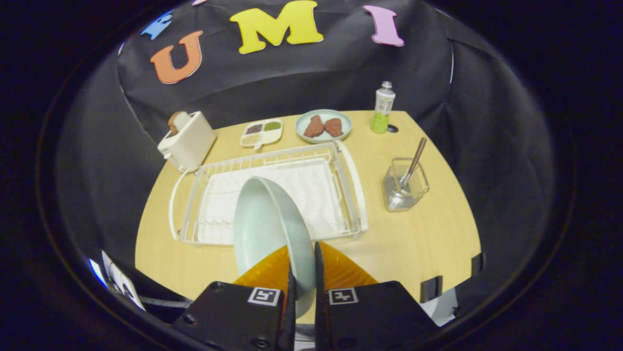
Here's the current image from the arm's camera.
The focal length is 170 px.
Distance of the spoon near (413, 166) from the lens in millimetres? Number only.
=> 310
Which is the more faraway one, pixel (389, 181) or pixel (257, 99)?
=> pixel (257, 99)
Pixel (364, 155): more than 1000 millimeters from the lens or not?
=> nope
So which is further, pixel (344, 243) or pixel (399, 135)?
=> pixel (399, 135)
